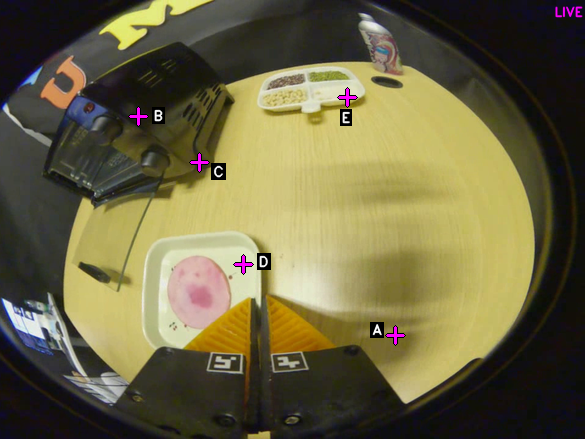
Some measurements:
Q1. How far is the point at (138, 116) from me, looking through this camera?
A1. The point at (138, 116) sits about 11.2 centimetres away.

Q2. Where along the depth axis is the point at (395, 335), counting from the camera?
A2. Close to 11.0 centimetres.

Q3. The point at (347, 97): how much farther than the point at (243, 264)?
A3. It's 3.9 centimetres farther away.

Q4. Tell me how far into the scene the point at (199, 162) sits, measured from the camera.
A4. The depth is 21.6 centimetres.

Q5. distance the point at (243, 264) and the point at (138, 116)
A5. They're about 18.8 centimetres apart.

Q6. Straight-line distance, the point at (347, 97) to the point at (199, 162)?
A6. They're about 21.6 centimetres apart.

